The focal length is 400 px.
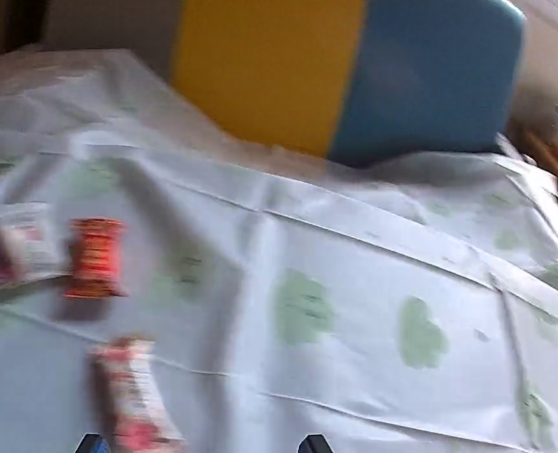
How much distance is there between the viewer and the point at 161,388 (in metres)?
0.20

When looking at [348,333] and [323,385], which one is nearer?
[323,385]

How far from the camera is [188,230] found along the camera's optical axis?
0.30 meters

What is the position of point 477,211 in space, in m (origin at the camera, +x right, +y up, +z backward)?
(0.369, 0.049, -0.682)

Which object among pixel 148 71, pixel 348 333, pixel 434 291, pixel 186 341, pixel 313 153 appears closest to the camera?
pixel 186 341

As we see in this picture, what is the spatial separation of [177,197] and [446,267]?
0.25 m

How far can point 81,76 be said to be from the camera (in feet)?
1.97

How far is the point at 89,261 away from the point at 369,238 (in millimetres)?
238

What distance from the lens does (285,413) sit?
20.9 centimetres

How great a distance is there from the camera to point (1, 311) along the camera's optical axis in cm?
20.9

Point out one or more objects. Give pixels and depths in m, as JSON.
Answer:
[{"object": "worktop", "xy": [342, 402], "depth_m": 0.225}]

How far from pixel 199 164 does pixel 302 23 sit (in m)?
0.55

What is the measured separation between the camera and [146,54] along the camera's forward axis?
0.82 m

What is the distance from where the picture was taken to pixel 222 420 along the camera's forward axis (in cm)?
19.5

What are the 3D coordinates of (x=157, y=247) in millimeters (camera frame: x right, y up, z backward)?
(-89, -14, -287)

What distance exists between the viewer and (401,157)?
841mm

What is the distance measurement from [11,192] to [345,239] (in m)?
0.29

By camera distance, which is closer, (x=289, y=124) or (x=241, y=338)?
(x=241, y=338)
